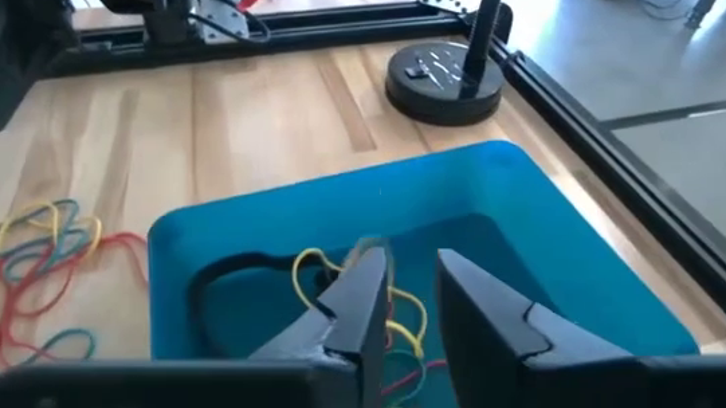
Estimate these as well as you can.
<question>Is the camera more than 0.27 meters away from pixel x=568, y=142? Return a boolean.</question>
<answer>true</answer>
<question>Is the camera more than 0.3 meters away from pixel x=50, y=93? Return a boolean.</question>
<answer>true</answer>
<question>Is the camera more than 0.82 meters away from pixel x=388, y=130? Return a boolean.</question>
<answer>false</answer>
